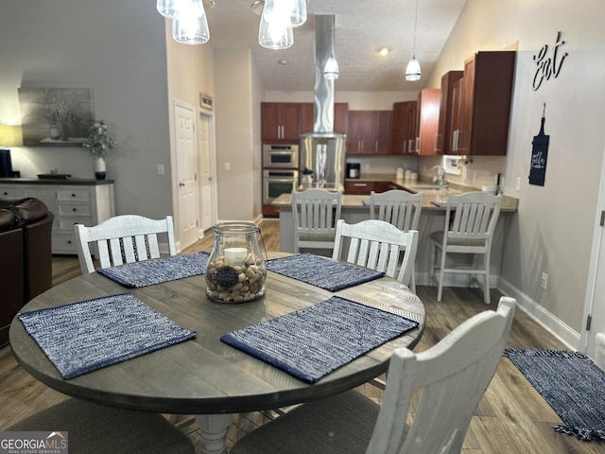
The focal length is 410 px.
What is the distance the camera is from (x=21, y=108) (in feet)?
17.1

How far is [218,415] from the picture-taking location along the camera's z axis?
111cm

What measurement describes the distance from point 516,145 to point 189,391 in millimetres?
3807

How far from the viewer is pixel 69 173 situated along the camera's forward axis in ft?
17.5

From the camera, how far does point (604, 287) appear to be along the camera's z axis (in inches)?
99.6

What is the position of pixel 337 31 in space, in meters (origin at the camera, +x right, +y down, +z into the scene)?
(0.51, -2.88, 6.10)

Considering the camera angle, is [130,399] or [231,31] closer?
[130,399]

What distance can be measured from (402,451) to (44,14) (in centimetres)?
613

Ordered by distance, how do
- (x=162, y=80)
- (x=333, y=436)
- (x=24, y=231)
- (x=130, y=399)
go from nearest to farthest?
(x=130, y=399) → (x=333, y=436) → (x=24, y=231) → (x=162, y=80)

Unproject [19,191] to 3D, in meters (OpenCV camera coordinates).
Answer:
(-3.41, -0.43, 4.99)

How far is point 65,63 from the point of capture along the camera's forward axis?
5102 millimetres

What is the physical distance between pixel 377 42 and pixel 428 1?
114 cm

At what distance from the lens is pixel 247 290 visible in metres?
1.40

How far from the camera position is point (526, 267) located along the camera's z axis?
11.7 ft

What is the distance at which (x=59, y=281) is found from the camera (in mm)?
4102

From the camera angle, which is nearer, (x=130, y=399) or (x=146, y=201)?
(x=130, y=399)

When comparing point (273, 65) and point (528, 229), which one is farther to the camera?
point (273, 65)

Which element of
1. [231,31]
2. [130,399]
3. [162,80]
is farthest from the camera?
[231,31]

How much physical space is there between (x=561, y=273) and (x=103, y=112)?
5171 millimetres

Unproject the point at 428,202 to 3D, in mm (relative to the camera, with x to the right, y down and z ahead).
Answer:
(1232, -235, 4043)

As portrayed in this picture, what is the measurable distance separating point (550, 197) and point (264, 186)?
5.47m

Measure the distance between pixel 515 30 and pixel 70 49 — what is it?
4993 millimetres

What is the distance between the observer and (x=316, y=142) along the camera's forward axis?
22.7ft
